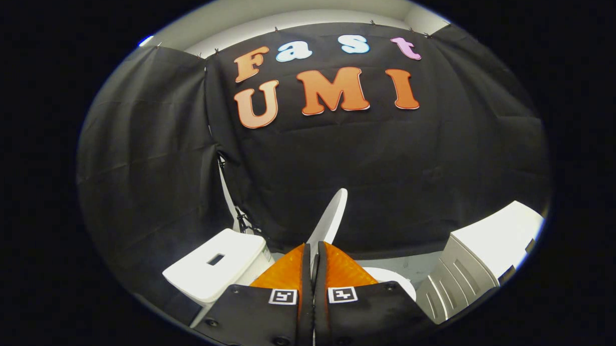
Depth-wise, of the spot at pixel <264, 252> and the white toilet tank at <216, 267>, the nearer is the white toilet tank at <216, 267>.
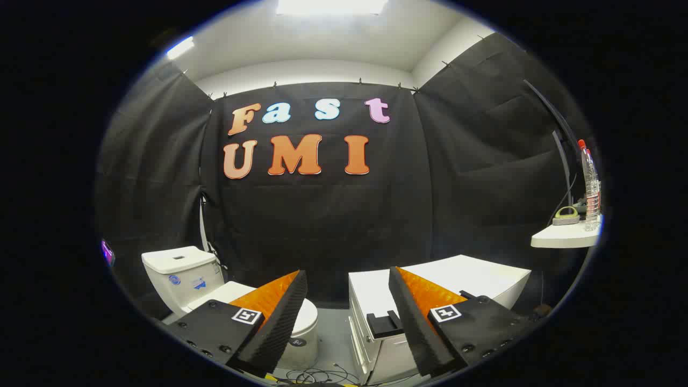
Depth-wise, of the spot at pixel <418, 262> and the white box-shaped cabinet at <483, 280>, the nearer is the white box-shaped cabinet at <483, 280>.
